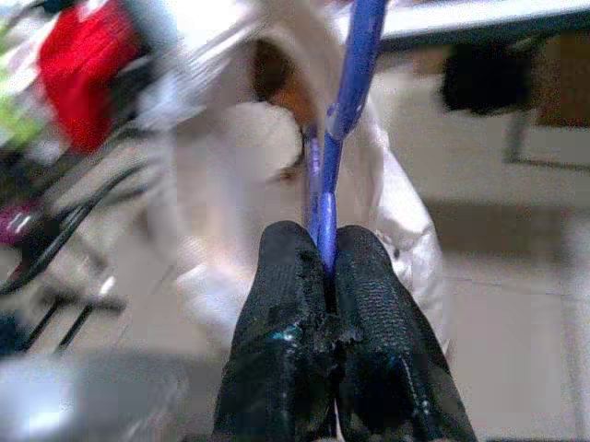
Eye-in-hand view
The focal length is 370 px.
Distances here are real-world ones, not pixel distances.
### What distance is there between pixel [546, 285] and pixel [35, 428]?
Somewhere around 987 mm.

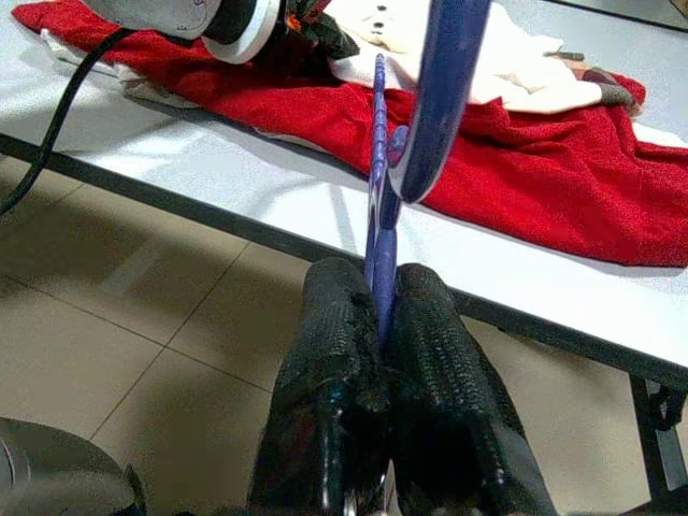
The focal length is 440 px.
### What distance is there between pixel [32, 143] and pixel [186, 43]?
Somewhere around 110 mm.

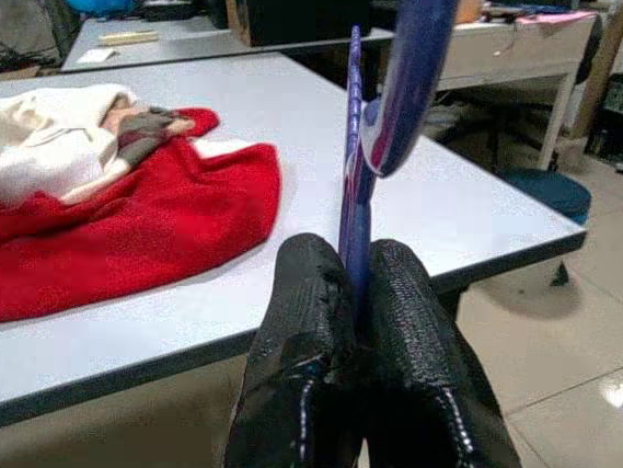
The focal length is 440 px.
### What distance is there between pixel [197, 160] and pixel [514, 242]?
Somewhere around 271 mm.

